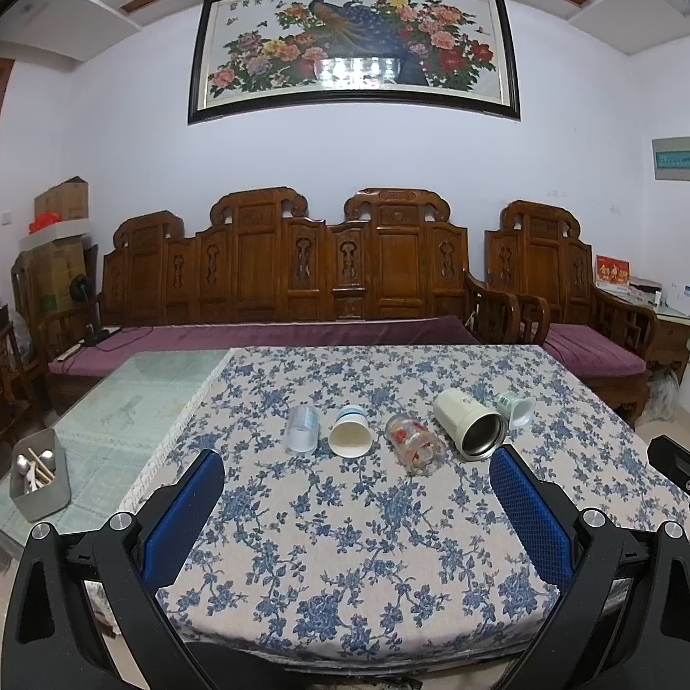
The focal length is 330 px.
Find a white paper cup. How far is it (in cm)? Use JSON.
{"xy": [351, 431], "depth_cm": 52.7}
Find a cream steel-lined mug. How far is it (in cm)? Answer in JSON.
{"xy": [469, 425], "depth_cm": 48.6}
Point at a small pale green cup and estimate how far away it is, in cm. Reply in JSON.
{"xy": [515, 408], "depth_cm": 58.3}
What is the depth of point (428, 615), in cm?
27.5
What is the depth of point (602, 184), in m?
1.390
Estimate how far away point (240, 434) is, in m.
0.585
